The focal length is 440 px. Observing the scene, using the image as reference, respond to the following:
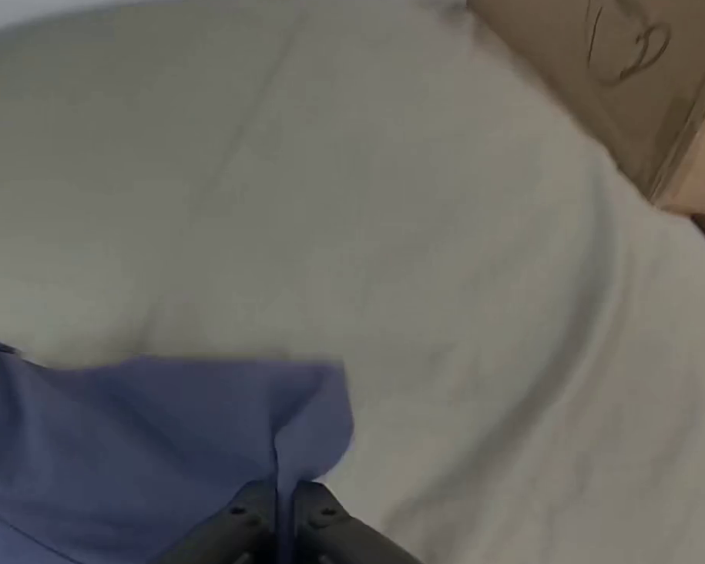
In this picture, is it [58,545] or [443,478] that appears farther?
[443,478]

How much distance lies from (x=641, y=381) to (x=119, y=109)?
1.494 ft

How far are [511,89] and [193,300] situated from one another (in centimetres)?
42.9

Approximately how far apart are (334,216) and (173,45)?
0.36 m

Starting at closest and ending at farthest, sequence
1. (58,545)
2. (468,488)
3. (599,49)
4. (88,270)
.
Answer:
(58,545) < (468,488) < (88,270) < (599,49)

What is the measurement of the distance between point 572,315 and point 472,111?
0.785 ft

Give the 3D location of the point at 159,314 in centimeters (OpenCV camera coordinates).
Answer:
(-10.0, 1.7, 21.2)

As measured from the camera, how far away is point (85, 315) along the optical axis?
0.670 feet

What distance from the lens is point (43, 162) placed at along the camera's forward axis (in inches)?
11.22

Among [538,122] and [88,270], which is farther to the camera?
[538,122]

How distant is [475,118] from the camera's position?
39.2cm

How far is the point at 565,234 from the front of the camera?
0.30m

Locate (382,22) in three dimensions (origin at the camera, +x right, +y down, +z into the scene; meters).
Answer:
(0.055, -0.370, 0.563)

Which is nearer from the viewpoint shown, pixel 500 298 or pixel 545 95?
pixel 500 298

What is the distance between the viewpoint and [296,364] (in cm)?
20.2

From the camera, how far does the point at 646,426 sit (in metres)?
0.21

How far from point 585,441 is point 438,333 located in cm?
9.8

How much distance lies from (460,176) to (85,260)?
26.7 cm

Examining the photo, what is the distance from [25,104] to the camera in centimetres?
35.0

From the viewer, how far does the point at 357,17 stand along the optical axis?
569 millimetres

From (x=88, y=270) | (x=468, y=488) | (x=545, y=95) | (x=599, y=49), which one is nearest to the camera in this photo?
(x=468, y=488)

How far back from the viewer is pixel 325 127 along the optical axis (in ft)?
1.13

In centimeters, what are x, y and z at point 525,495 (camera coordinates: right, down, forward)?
(8.2, 9.5, 17.7)
